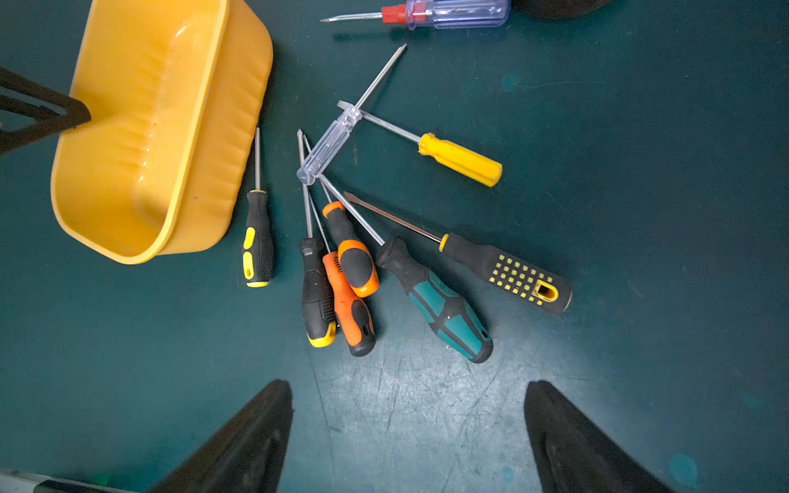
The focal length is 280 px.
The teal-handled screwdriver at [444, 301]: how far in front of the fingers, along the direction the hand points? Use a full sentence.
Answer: To be level with the teal-handled screwdriver at [444, 301], the gripper must still advance 10.2 centimeters.
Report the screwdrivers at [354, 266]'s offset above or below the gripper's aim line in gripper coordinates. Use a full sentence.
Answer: The up/down offset of the screwdrivers at [354, 266] from the tool axis, in the tool frame, is 3.0 centimeters down.
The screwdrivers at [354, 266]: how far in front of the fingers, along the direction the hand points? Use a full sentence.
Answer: To be level with the screwdrivers at [354, 266], the gripper must still advance 13.4 centimeters.
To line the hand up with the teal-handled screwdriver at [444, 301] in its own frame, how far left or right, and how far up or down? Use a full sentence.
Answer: The in-plane displacement from the gripper axis to the teal-handled screwdriver at [444, 301] amounts to 2.9 centimeters right and 3.8 centimeters down.
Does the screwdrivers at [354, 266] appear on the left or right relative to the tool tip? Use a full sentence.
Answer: To line up with the screwdrivers at [354, 266], the gripper must shift left.
